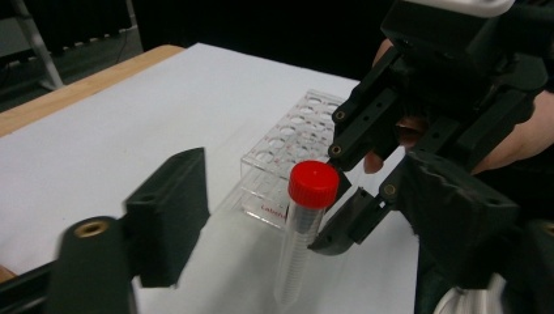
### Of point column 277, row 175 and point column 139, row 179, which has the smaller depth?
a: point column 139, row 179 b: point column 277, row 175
b: point column 277, row 175

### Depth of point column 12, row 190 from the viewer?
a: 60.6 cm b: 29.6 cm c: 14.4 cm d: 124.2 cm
b: 29.6 cm

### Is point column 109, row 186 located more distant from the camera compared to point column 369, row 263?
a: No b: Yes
b: Yes

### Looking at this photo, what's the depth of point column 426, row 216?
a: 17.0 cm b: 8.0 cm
b: 8.0 cm

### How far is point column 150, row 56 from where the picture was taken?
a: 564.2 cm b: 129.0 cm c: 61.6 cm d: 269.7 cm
c: 61.6 cm

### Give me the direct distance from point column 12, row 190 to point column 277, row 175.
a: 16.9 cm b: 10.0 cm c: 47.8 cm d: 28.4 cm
d: 28.4 cm

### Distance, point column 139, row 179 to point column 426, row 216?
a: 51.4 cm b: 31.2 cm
b: 31.2 cm

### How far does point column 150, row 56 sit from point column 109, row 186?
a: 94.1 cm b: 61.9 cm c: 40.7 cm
c: 40.7 cm

